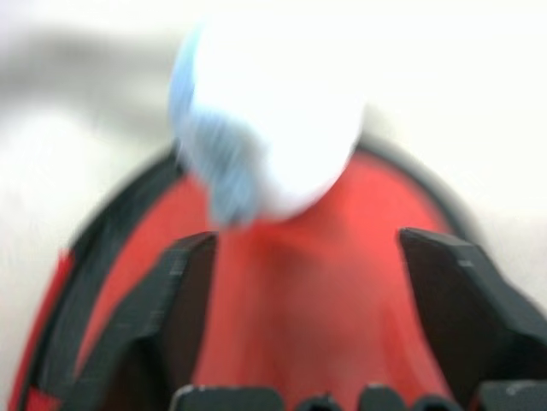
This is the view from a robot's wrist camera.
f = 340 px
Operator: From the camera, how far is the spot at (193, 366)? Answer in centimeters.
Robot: 7.8 centimeters
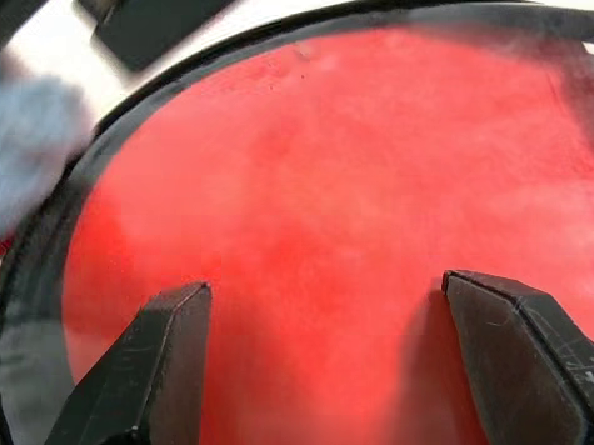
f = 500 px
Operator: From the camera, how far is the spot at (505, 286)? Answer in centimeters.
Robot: 8.8 centimeters
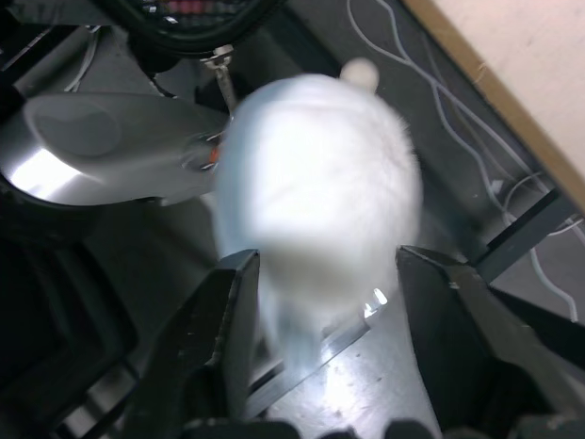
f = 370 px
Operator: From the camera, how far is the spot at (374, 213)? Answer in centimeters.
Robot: 11.5 centimeters
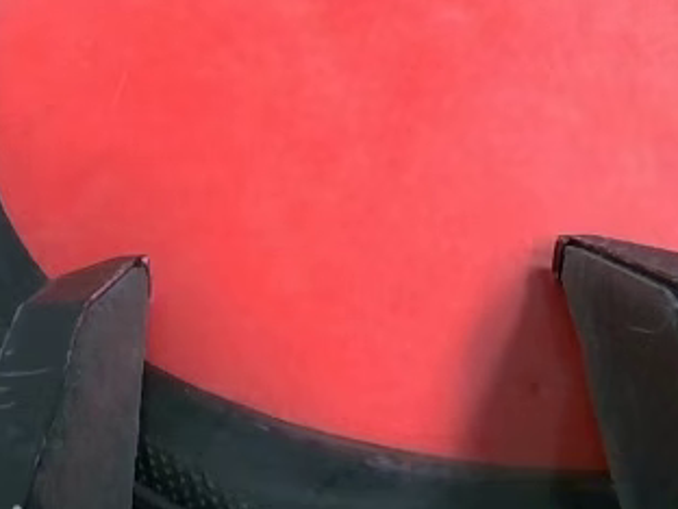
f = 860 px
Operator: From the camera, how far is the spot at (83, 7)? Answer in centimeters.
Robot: 13.3 centimeters
